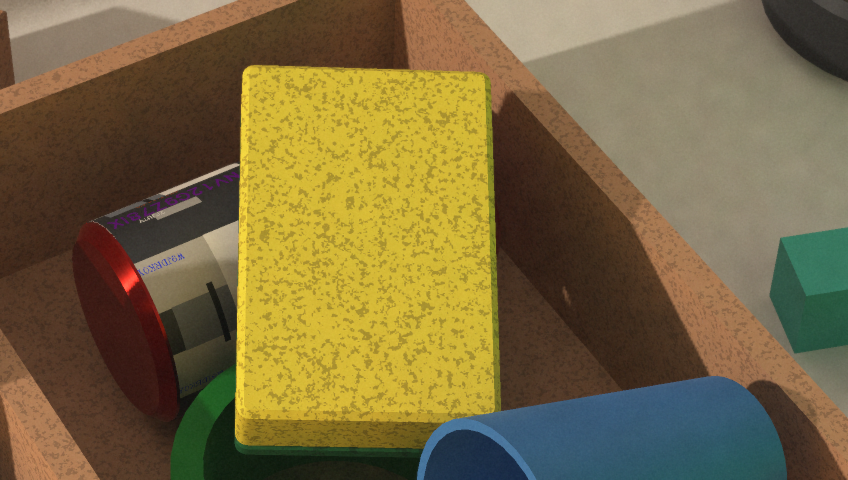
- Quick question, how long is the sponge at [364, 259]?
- Approximately 11.5 cm.
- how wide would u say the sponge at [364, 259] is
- Approximately 7.4 cm.
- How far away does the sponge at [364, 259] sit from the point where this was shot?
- Approximately 73.7 cm.
